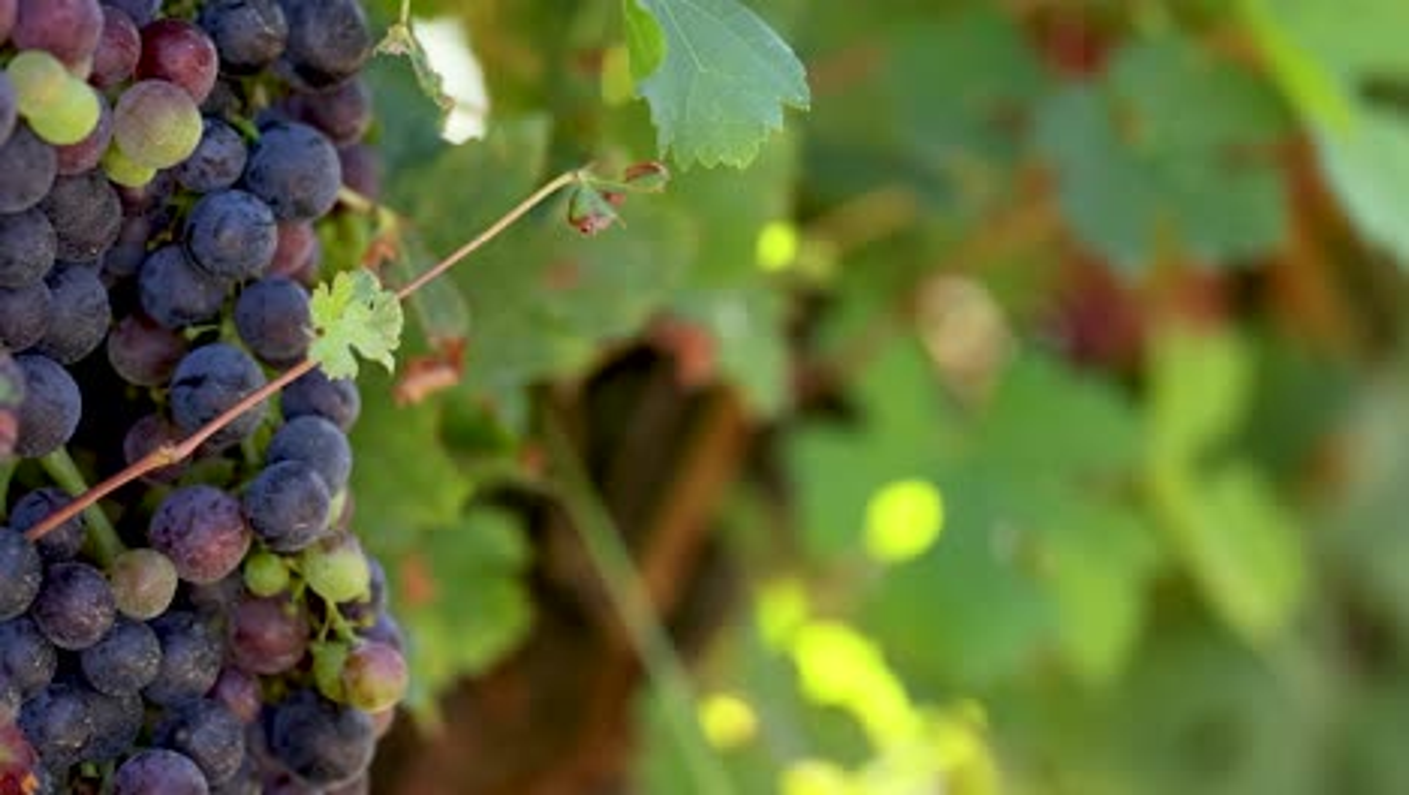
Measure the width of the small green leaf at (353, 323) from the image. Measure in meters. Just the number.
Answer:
0.017
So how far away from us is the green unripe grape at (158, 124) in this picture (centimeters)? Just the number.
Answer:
52.1
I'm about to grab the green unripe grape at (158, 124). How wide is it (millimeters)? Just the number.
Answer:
13
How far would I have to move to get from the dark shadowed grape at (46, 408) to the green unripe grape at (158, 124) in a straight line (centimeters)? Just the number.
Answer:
4.6
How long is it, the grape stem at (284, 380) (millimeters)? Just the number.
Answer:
102
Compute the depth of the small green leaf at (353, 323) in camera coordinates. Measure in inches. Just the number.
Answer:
21.2
